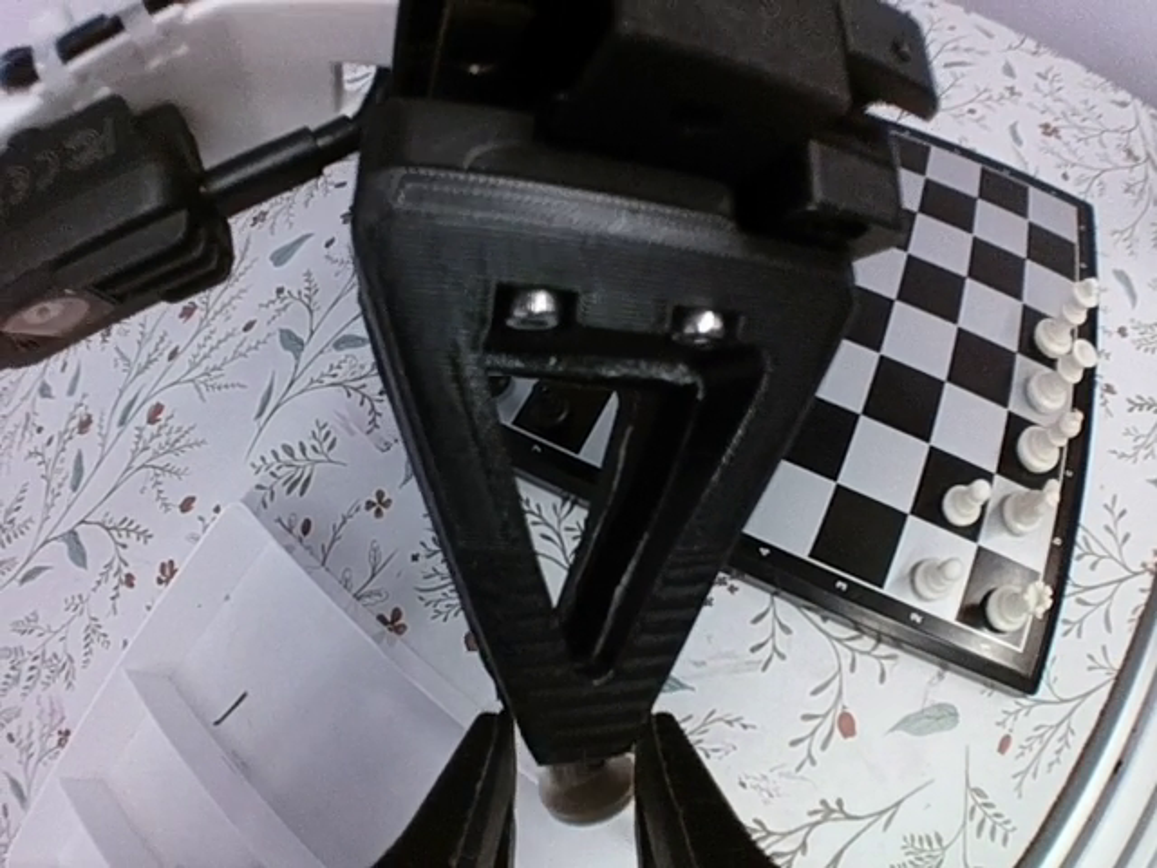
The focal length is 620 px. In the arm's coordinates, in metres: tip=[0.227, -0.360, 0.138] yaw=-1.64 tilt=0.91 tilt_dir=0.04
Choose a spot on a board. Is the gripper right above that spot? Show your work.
Board: at (922, 411)
Spot straight below the gripper: (575, 737)
Error right in the picture ≈ 0.128 m
Error up in the picture ≈ 0.110 m
Picture right, in the arm's axes = (cos(yaw), sin(yaw)) = (cos(-1.64), sin(-1.64)) = (-0.069, -0.998)
Picture up, in the arm's axes = (-sin(yaw), cos(yaw)) = (0.998, -0.069)
Move = error right · picture right + error up · picture up = 0.128 · (-0.069, -0.998) + 0.110 · (0.998, -0.069) = (0.101, -0.135) m
Goal = tip + move = (0.227, -0.360) + (0.101, -0.135) = (0.328, -0.495) m
Distance to move = √(0.101² + (-0.135)²) = 0.169 m
Lined up (within 0.02 m)? 0.169 ≥ 0.02, so no
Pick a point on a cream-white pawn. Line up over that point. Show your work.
Cream-white pawn: at (1025, 507)
Spot straight below the gripper: (575, 737)
Error right in the picture ≈ 0.160 m
Error up in the picture ≈ 0.063 m
Picture right, in the arm's axes = (cos(yaw), sin(yaw)) = (cos(-1.64), sin(-1.64)) = (-0.069, -0.998)
Picture up, in the arm's axes = (-sin(yaw), cos(yaw)) = (0.998, -0.069)
Move = error right · picture right + error up · picture up = 0.160 · (-0.069, -0.998) + 0.063 · (0.998, -0.069) = (0.052, -0.164) m
Goal = tip + move = (0.227, -0.360) + (0.052, -0.164) = (0.279, -0.524) m
Distance to move = √(0.052² + (-0.164)²) = 0.172 m
Lined up to begin with (within 0.02 m)? 0.172 ≥ 0.02, so no
